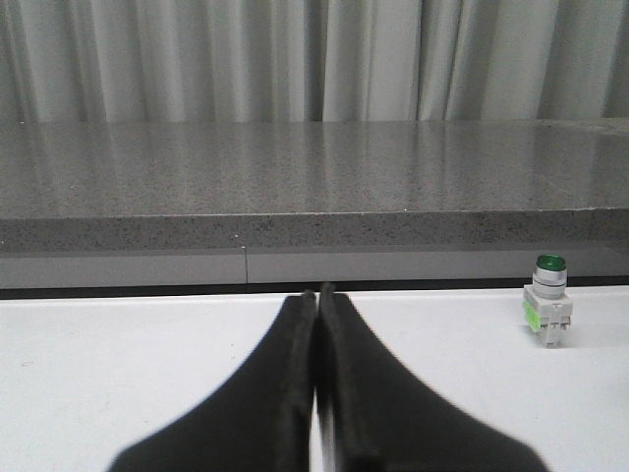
Give the depth of the spot at pixel (168, 74) relative to the camera.
Options: 107.2 cm | 220.7 cm
107.2 cm
Depth comparison between the spot at pixel (234, 301) and the spot at pixel (85, 49): which is farther?
Options: the spot at pixel (85, 49) | the spot at pixel (234, 301)
the spot at pixel (85, 49)
Can you tell me which is farther away, the spot at pixel (392, 237) or the spot at pixel (419, 389)?
Options: the spot at pixel (392, 237) | the spot at pixel (419, 389)
the spot at pixel (392, 237)
does the camera sit more than 78 cm from the spot at pixel (508, 369)
Options: Yes | No
No
How much distance separates the camera from the spot at pixel (377, 106)?
Options: 110.4 cm | 184.2 cm
110.4 cm
What's the 3D distance the spot at pixel (392, 237) to the spot at pixel (234, 301)?
Options: 65.4 cm | 35.0 cm | 18.7 cm | 10.0 cm
18.7 cm
Distance of the spot at pixel (377, 106) relative to the spot at pixel (419, 389)?
Options: 224.2 cm | 51.4 cm | 107.3 cm | 24.6 cm
107.3 cm
